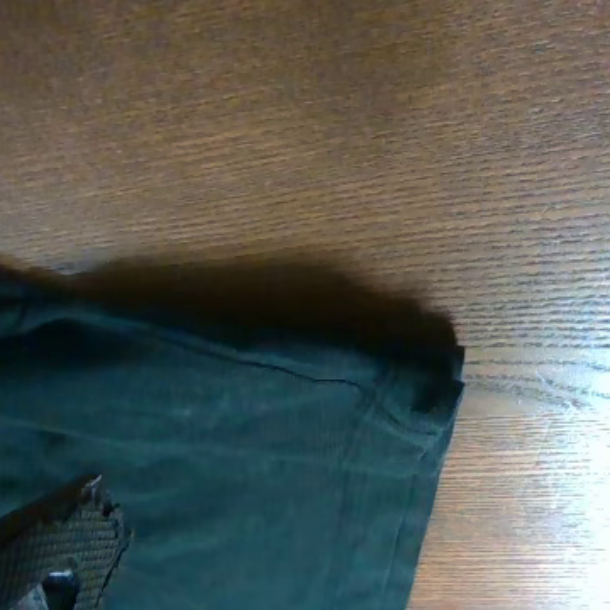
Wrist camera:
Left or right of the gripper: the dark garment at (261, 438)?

Left

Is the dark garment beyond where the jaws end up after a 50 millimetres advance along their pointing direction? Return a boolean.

True

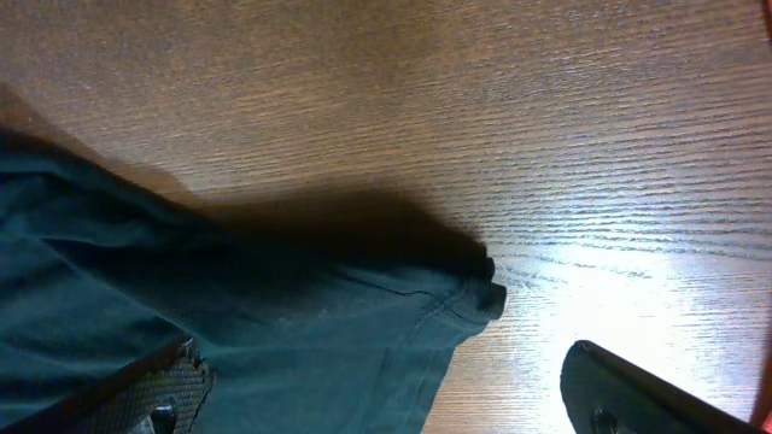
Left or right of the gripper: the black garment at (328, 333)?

Left

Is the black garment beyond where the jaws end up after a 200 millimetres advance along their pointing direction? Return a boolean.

False

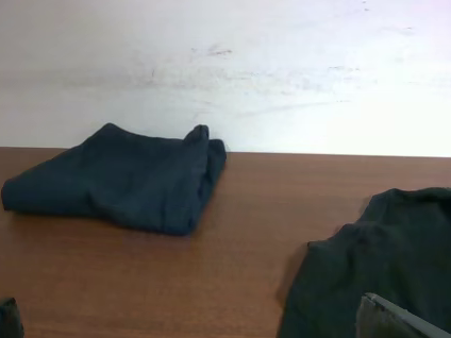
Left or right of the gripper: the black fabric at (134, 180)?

Left

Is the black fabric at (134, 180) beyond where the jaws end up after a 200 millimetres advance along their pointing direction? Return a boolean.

True

